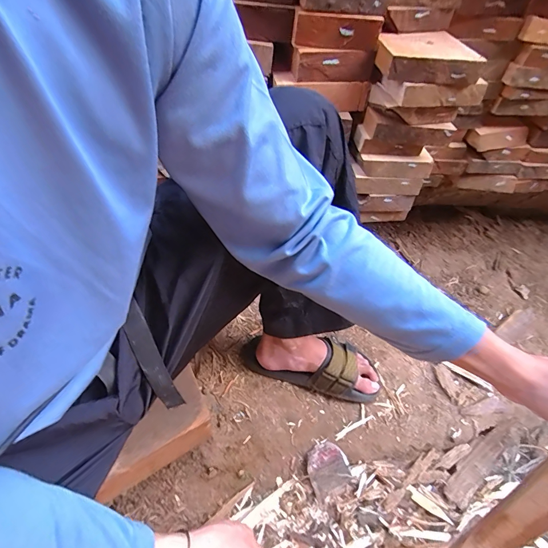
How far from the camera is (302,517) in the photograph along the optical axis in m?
0.595

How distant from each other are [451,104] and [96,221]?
1.658 ft

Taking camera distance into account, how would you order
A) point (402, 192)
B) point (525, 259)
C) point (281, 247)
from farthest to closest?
point (525, 259) > point (402, 192) > point (281, 247)

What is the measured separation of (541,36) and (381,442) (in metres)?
0.742

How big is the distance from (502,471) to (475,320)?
1.699 feet

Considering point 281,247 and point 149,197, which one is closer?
point 149,197

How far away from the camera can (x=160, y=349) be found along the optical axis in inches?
15.52

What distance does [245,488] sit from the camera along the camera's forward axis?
24.04 inches

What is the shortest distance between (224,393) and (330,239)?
431 millimetres

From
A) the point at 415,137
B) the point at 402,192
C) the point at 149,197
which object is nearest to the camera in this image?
the point at 149,197

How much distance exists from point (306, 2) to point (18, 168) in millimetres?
441

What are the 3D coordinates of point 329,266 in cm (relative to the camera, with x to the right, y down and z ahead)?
(5.5, -0.8, 34.1)

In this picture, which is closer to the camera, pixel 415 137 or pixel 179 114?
pixel 179 114

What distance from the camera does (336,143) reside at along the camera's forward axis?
1.303 ft

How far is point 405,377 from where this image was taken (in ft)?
2.287

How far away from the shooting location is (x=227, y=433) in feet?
2.011

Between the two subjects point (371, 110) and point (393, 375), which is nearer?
point (371, 110)

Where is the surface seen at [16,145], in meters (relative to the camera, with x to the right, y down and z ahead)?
(-0.136, -0.068, 0.182)

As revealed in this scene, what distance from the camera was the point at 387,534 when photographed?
57.8 centimetres

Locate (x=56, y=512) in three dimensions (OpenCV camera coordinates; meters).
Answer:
(-0.184, 0.201, 0.291)

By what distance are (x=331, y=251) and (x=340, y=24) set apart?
1.146ft

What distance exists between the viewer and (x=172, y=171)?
282 millimetres

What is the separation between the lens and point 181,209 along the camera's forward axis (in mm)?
394
